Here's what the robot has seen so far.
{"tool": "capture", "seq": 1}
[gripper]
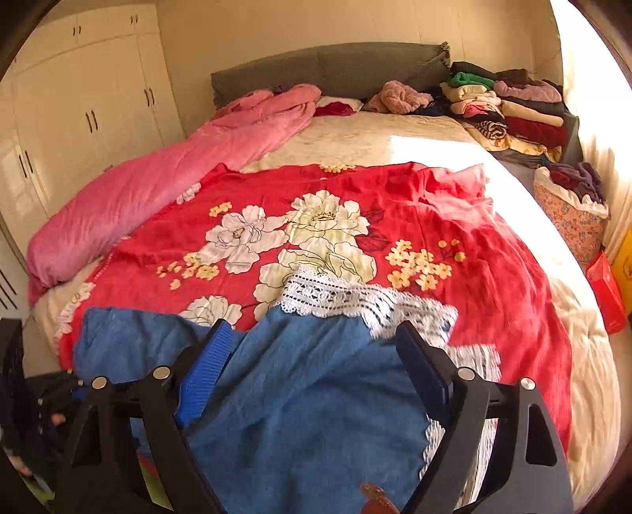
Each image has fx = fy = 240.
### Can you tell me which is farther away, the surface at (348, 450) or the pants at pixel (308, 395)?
pants at pixel (308, 395)

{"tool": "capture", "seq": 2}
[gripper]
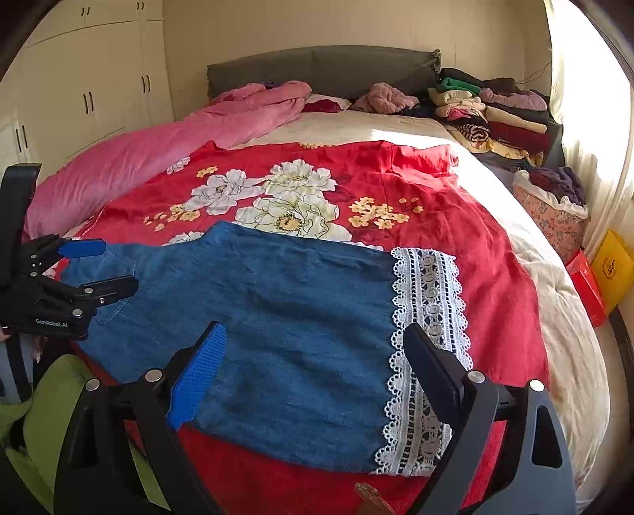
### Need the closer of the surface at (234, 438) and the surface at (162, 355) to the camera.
surface at (234, 438)

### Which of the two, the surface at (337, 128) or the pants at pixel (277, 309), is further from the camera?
surface at (337, 128)

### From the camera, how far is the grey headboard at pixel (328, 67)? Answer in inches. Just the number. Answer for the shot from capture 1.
59.2

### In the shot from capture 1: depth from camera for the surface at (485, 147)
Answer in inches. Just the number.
41.9

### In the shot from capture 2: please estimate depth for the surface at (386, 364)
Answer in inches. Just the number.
6.7

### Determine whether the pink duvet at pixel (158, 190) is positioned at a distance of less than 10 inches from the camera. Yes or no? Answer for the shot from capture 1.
No.

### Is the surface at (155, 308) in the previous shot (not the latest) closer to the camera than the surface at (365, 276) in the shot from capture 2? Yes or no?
No.

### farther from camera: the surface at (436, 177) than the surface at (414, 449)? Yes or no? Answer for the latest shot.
Yes.

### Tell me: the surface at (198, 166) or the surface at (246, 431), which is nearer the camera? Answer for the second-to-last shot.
surface at (246, 431)

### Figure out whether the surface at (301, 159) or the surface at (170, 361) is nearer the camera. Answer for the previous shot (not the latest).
surface at (170, 361)

